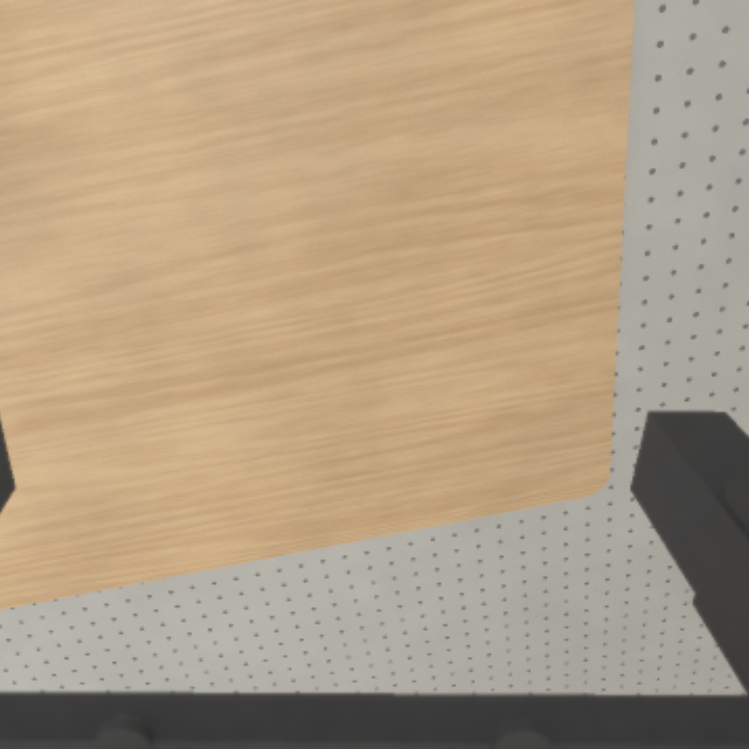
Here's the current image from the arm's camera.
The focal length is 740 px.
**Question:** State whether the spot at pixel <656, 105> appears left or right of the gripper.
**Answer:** I'm going with right.

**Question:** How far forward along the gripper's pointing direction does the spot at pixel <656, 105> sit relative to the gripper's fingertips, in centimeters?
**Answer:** Around 15.5 cm to go.

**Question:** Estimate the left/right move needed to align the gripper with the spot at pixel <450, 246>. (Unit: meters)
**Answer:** Roughly 0.046 m right for the spot at pixel <450, 246>.

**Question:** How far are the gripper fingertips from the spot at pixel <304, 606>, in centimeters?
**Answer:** I'd put it at 25.9 cm.

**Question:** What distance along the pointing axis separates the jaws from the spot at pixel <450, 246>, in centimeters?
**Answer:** 15.2 cm more.

